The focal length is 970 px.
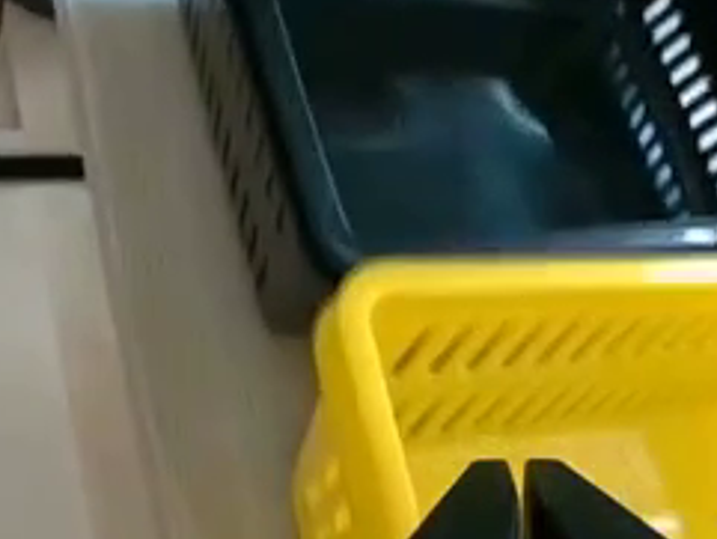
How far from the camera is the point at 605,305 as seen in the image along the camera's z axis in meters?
0.16

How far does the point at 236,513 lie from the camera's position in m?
0.17

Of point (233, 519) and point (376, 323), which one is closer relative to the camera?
point (376, 323)

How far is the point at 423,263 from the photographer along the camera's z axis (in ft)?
0.49

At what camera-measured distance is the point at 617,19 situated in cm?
28.2

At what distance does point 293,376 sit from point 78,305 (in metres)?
0.17

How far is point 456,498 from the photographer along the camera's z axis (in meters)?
0.09

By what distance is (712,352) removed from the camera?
18.9 centimetres

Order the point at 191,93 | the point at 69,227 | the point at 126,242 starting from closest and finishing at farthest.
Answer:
the point at 126,242, the point at 191,93, the point at 69,227

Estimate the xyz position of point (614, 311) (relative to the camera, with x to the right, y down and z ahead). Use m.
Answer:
(0.044, 0.007, 0.164)

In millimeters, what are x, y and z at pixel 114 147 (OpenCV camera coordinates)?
(-48, -24, 202)

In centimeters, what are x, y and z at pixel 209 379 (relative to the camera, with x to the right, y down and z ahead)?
(-2.8, 2.1, 18.6)

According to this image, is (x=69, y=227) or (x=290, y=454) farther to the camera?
(x=69, y=227)

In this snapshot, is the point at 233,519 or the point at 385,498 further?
the point at 233,519

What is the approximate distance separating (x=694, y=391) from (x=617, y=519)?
12.8 centimetres

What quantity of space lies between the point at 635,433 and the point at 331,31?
0.12 m

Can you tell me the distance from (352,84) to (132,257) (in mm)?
78

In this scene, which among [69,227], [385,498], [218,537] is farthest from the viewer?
[69,227]

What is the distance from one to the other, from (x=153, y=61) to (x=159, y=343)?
65 millimetres

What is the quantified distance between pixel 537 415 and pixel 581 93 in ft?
0.37

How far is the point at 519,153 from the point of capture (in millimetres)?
253

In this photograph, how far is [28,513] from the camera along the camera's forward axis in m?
0.30

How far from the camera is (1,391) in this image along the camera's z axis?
0.32m
